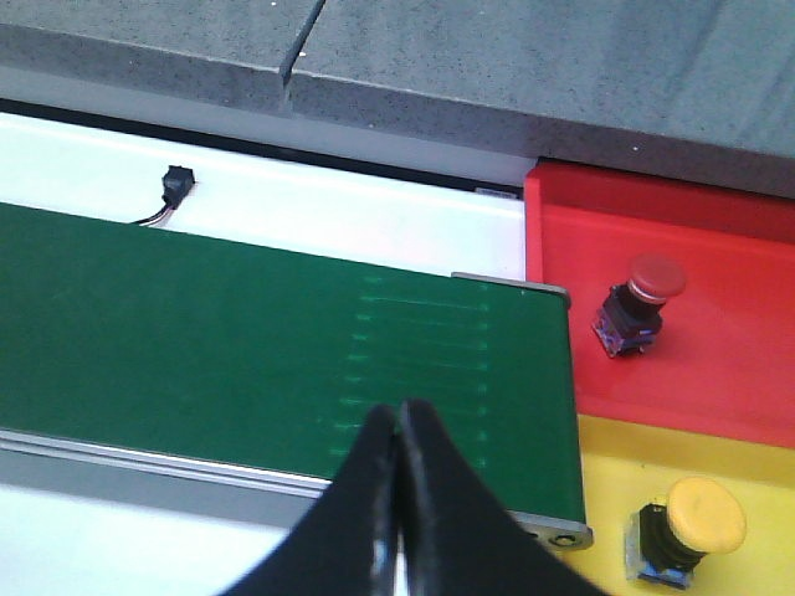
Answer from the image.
The lateral and vertical move bringing the gripper in line with the yellow button at (704, 515) is 14.6 cm to the right and 13.5 cm down.
Getting the TCP in line with the yellow tray at (634, 462) takes 14.8 cm to the right and 16.8 cm down.
Of the red-capped button at (658, 278) and the red tray at (716, 375), the one closer to the gripper's fingertips is the red-capped button.
